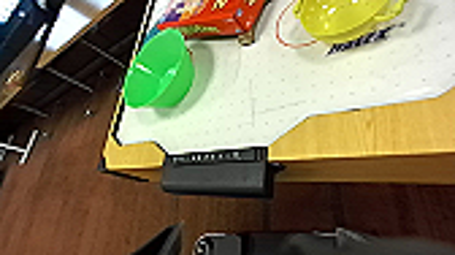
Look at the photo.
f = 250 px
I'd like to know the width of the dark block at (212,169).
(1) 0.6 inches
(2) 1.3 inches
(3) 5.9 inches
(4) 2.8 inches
(4) 2.8 inches
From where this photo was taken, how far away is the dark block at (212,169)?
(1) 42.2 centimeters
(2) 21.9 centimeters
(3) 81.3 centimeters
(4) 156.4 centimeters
(1) 42.2 centimeters
